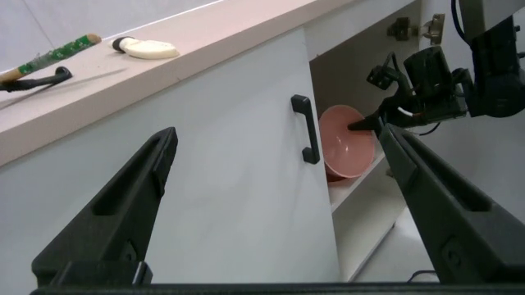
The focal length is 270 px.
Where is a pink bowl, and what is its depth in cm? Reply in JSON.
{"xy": [347, 144], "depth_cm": 57.5}
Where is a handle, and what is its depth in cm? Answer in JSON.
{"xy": [301, 105], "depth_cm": 33.5}
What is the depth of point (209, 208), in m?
0.281
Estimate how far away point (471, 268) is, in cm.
7.3
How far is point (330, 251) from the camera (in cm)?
51.3
